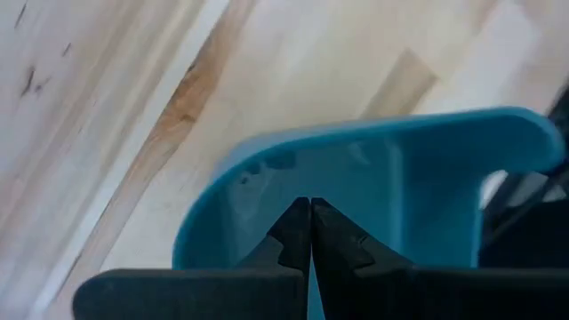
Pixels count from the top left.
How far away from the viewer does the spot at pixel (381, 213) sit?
~18.5 cm
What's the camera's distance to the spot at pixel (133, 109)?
~13.4 cm
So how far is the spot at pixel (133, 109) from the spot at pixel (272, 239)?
~10.3 cm
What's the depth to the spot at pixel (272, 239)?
~7.1 cm
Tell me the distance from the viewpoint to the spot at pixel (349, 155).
~16.9 cm
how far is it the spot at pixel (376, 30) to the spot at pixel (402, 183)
~9.2 cm
